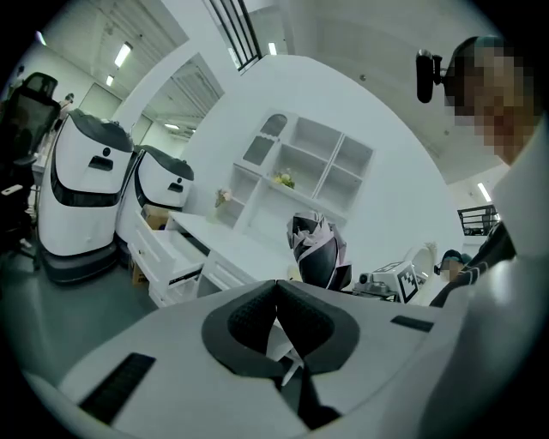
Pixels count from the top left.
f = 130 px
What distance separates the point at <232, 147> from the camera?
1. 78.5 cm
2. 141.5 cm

2. 141.5 cm

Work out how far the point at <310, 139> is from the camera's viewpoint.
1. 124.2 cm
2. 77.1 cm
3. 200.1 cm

1. 124.2 cm

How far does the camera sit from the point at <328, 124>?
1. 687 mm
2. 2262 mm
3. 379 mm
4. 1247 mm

4. 1247 mm

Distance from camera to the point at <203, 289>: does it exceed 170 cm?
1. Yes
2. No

2. No

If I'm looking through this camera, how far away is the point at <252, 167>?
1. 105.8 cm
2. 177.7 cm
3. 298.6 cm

1. 105.8 cm

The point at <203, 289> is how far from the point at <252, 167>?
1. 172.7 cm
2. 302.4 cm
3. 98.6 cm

3. 98.6 cm

